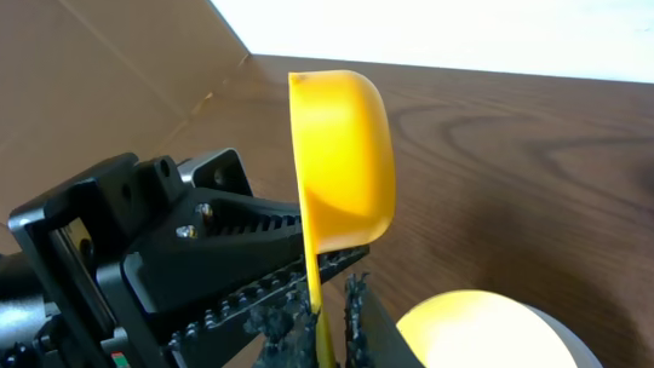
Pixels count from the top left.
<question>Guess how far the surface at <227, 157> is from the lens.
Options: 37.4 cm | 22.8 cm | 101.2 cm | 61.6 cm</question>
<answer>22.8 cm</answer>
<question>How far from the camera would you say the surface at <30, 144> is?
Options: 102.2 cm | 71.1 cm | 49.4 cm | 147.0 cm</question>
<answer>71.1 cm</answer>
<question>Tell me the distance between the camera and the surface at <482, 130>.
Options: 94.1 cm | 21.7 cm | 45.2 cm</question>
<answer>45.2 cm</answer>
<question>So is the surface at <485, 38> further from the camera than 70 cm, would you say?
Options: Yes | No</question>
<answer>No</answer>
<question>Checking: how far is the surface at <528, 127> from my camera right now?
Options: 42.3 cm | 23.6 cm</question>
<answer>42.3 cm</answer>
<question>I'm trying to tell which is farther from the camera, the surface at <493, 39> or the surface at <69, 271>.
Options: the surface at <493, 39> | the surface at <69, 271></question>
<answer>the surface at <493, 39></answer>
